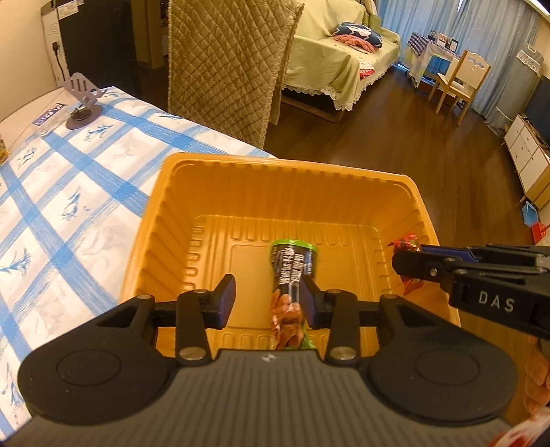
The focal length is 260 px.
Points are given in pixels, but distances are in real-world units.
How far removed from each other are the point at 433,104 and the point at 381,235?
3.391m

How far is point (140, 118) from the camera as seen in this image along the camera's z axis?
381mm

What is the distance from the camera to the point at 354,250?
27.4cm

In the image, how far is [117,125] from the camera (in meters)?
0.368

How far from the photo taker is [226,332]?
0.209 m

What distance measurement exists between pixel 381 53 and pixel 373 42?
0.961ft

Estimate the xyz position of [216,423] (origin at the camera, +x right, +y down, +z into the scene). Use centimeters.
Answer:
(-1.0, 4.0, 3.8)

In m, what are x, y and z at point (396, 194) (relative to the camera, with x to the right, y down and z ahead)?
(0.145, -0.027, 0.265)

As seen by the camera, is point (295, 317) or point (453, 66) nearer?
point (295, 317)

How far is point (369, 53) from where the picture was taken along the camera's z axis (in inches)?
79.32

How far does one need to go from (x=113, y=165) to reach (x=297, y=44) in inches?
64.60

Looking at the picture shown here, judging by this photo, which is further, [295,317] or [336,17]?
[336,17]

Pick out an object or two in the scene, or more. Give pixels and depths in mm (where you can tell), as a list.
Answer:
- grey phone stand (83, 100): 339 mm
- orange plastic tray (275, 165): 246 mm
- red packet (407, 242)

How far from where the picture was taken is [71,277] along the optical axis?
0.212m

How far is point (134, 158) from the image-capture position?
325 mm

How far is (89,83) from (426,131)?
259.9 centimetres

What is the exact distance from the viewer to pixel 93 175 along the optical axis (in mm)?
299

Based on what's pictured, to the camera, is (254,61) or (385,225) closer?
(385,225)
